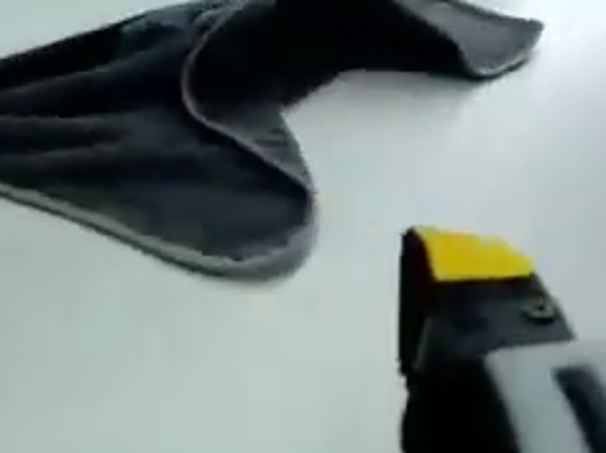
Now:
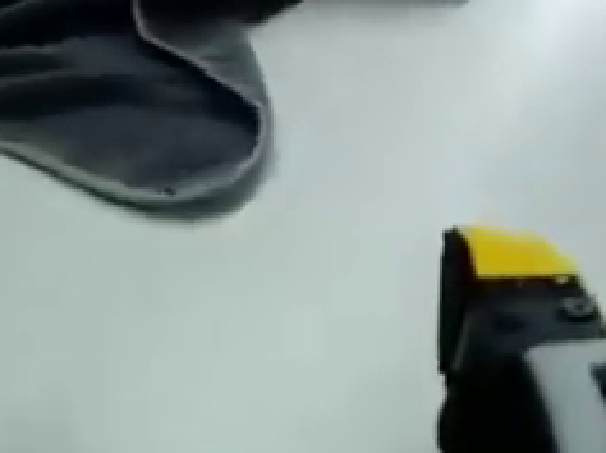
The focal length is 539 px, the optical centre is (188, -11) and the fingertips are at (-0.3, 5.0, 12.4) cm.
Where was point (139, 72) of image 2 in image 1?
[194, 151]
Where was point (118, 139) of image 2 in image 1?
[180, 211]
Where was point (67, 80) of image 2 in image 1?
[127, 155]
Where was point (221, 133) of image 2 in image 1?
[272, 209]
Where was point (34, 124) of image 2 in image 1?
[96, 193]
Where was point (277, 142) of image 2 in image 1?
[319, 217]
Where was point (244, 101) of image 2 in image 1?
[292, 181]
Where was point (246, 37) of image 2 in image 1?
[284, 118]
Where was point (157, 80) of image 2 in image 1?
[211, 159]
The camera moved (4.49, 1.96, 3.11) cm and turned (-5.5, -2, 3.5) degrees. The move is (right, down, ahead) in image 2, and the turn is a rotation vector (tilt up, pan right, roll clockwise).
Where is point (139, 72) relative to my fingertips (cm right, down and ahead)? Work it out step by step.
Same point in image 1: (194, 151)
Lens distortion: small
With the camera's turn undone = (194, 151) rotated by (5.5, 2, -3.5) degrees = (221, 95)
Disparity in x = 221 - 139 = 82 px
Pixels from centre = 221 - 188 = 33 px
Depth = (focal length × move right - pixels from centre × move ahead) / disparity = (539 × 4.49 - 33 × 3.11) / 82 = (2420.11 - 102.63) / 82 = 2317.48 / 82 = 28.3 cm
Right of the camera = (x - centre x) × depth / focal length = (139 - 188) × 28.3 / 539 = -2.6 cm
Down from the camera = (y - centre y) × depth / focal length = (72 - (-11)) × 28.3 / 539 = 4.4 cm
From the fingertips = (right, down, depth) - fingertips = (-2.6, 4.4, 28.3) - (-0.3, 5.0, 12.4) = (-2.3, -0.6, 15.9) cm
Is that point where the fingertips would close? no
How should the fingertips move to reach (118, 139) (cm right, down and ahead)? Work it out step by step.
Same point in image 1: (180, 211)
Lens distortion: noticeable, but triangulation still works here
With the camera's turn undone = (180, 211) rotated by (5.5, 2, -3.5) degrees = (210, 152)
Disparity in x = 210 - 118 = 92 px
Pixels from centre = 210 - 188 = 22 px
Depth = (focal length × move right - pixels from centre × move ahead) / disparity = (539 × 4.49 - 22 × 3.11) / 92 = (2420.11 - 68.42) / 92 = 2351.69 / 92 = 25.6 cm
Right of the camera ≈ -3.4 cm
Down from the camera ≈ 7.3 cm
From the fingertips = (right, down, depth) - fingertips = (-3.4, 7.3, 25.6) - (-0.3, 5.0, 12.4) = (-3.1, 2.3, 13.2) cm
Is that point where the fingertips would close? no
